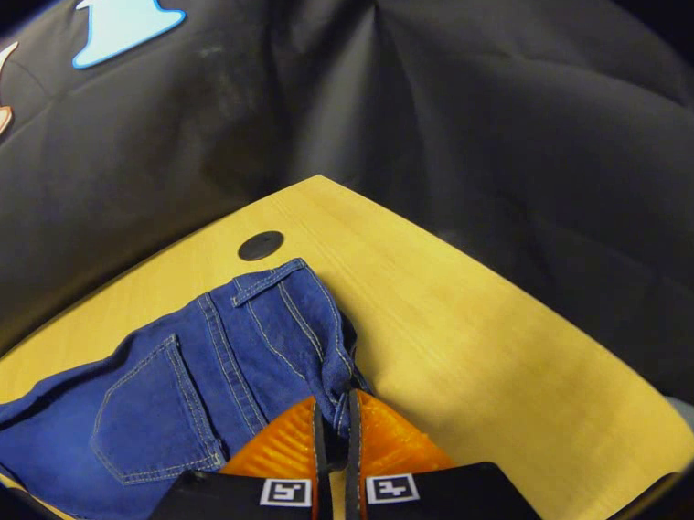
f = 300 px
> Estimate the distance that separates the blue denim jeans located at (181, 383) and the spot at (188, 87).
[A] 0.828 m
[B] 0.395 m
[B] 0.395 m
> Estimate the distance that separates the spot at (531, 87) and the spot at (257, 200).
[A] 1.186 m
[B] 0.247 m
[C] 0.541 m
[C] 0.541 m
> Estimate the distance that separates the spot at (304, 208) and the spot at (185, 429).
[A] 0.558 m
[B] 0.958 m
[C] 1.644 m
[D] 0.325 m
[D] 0.325 m
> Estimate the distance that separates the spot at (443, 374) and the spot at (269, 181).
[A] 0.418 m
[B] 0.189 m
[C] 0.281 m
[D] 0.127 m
[A] 0.418 m
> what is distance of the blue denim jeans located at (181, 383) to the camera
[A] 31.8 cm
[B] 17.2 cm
[B] 17.2 cm
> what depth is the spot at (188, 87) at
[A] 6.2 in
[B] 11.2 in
[B] 11.2 in
